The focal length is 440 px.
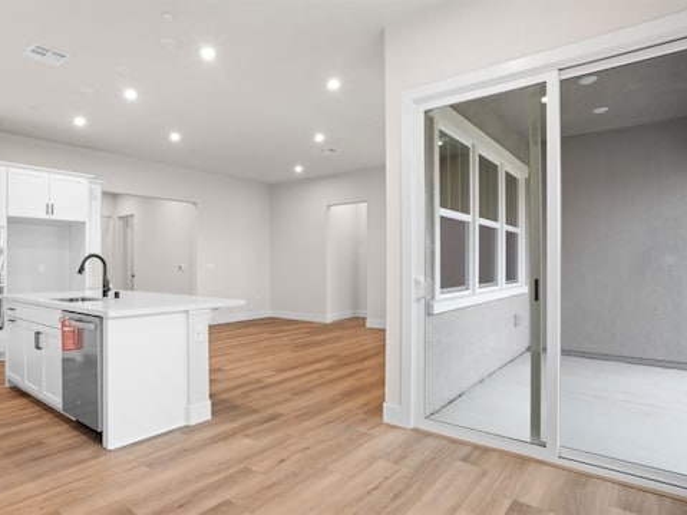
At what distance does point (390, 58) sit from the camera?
3142 mm

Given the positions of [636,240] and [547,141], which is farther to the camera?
[636,240]

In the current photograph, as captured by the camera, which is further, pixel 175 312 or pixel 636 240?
pixel 636 240

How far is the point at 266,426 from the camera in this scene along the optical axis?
9.81ft

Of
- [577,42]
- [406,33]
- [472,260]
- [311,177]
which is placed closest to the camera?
[577,42]

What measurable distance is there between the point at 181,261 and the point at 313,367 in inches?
187

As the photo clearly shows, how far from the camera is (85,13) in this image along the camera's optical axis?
110 inches

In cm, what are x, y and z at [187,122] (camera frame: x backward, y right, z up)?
(-508, -185, 159)

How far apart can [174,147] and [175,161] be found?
3.05 ft

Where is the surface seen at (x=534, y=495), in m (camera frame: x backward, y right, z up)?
(-2.23, 0.90, -1.14)

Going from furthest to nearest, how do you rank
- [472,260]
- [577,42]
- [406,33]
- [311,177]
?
[311,177]
[472,260]
[406,33]
[577,42]

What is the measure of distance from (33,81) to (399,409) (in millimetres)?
4184

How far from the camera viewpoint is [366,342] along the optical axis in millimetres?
6332

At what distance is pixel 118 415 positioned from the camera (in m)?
2.57

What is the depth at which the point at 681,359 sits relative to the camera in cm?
324

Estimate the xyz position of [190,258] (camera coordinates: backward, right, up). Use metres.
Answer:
(-8.26, -2.95, -0.03)

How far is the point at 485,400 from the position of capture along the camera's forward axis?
3.42 m

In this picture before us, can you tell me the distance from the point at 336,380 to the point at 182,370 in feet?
5.62

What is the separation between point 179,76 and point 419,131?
2237mm

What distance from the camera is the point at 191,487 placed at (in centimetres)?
215

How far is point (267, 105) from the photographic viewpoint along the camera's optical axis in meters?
4.67

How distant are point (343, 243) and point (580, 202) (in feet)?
17.9

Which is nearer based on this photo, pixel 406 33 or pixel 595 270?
pixel 406 33
